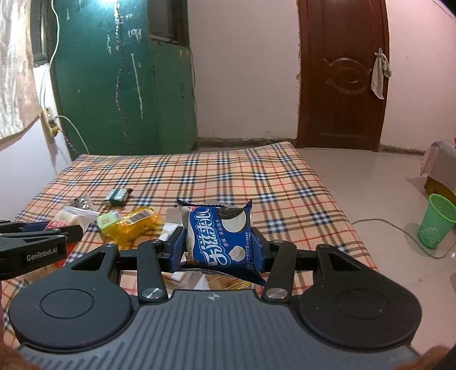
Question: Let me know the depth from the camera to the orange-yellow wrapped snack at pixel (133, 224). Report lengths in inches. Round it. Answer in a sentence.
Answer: The distance between the lens and the orange-yellow wrapped snack at pixel (133, 224) is 14 in.

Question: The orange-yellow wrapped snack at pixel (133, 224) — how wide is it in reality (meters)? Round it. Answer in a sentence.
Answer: In reality, the orange-yellow wrapped snack at pixel (133, 224) is 0.05 m wide.

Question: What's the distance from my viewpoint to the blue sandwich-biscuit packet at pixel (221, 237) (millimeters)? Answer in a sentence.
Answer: In camera coordinates, the blue sandwich-biscuit packet at pixel (221, 237) has a depth of 122 mm.

